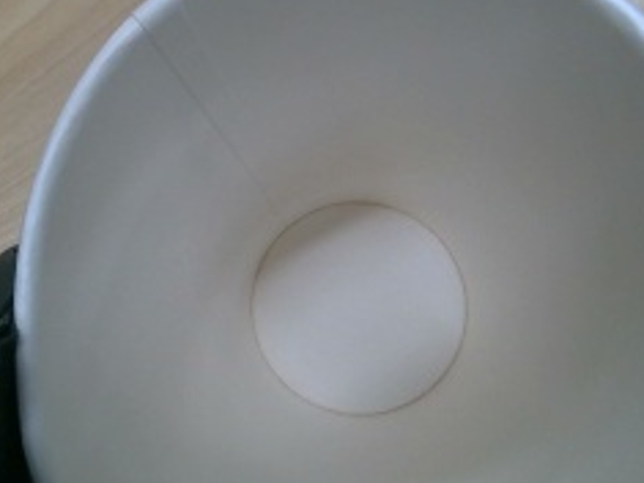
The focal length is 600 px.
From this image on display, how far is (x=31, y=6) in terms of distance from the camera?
0.203 m

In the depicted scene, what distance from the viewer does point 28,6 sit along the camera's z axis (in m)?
0.203

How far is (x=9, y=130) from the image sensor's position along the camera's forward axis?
0.651 ft

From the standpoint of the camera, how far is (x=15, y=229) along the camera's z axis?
19.4 centimetres

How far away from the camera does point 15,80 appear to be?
20.0 centimetres
